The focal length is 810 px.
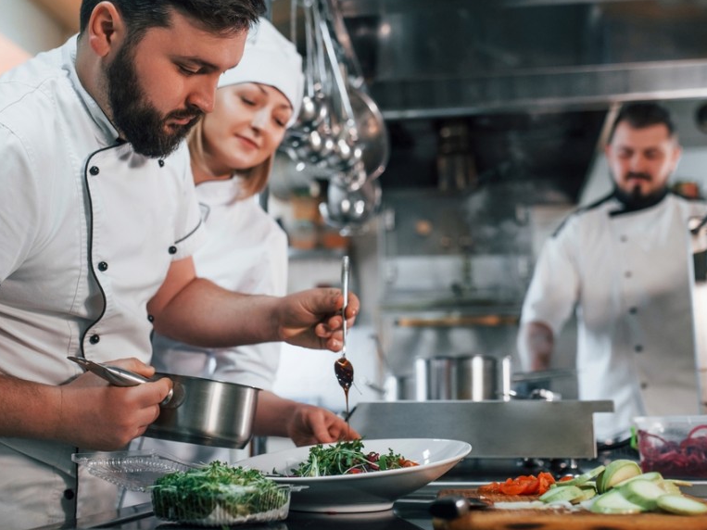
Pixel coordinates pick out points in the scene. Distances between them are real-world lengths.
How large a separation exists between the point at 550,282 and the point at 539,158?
4.76 feet

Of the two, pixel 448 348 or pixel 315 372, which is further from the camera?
pixel 448 348

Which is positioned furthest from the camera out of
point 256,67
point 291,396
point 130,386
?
point 291,396

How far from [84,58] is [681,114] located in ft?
15.1

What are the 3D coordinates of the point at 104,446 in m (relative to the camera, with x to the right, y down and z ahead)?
(-0.33, 0.24, 1.10)

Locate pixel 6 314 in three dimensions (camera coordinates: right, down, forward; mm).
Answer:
(-518, 74, 1227)

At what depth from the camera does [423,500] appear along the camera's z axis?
4.02 ft

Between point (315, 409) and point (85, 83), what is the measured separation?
0.70 m

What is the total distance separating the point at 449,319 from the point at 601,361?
5.39 ft

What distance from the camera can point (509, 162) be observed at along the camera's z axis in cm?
494

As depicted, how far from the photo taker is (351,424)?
1.65 meters

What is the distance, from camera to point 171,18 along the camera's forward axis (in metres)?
1.22

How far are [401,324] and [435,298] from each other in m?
0.27

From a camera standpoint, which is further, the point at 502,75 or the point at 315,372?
the point at 502,75

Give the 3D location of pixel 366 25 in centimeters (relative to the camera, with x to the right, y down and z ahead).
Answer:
(5, -92, 313)

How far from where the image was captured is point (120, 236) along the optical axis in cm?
136

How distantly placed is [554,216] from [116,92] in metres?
4.32

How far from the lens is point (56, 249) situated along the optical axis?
48.8 inches

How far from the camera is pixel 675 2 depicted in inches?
122

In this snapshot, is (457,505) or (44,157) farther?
(44,157)

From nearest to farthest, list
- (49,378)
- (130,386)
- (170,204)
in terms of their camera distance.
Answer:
(130,386) < (49,378) < (170,204)

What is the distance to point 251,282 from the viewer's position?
6.80ft

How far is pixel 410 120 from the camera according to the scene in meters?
4.23
